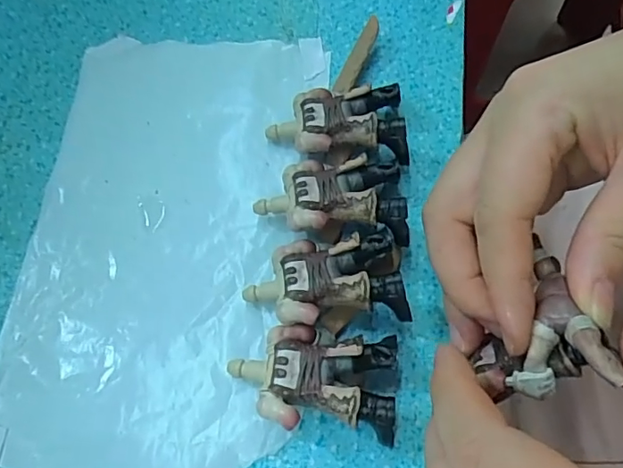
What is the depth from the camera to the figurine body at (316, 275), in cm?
19.9
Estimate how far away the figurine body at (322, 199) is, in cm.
21.2
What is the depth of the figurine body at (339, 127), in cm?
22.7
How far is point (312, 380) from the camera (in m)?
0.176
